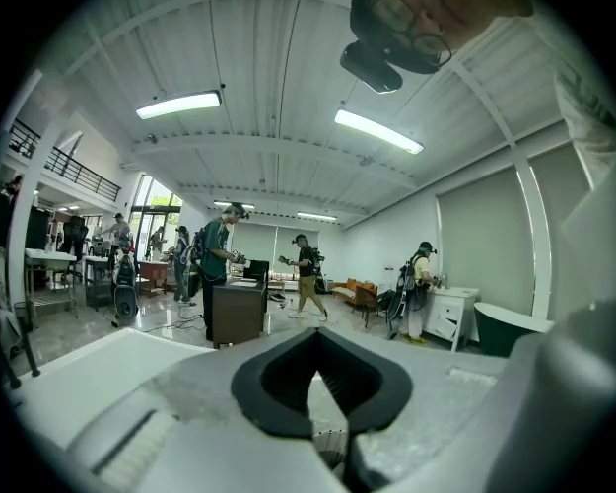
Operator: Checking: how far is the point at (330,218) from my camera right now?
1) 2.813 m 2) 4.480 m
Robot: 2
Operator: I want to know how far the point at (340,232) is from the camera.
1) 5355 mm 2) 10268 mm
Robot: 1
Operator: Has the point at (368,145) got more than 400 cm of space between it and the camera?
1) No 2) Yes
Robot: 1
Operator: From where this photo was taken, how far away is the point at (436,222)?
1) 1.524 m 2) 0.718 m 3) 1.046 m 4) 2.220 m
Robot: 4
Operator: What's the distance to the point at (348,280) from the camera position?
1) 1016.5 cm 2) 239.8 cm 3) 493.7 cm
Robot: 3
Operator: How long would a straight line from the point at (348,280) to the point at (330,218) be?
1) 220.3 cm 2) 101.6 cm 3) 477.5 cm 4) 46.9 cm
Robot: 1
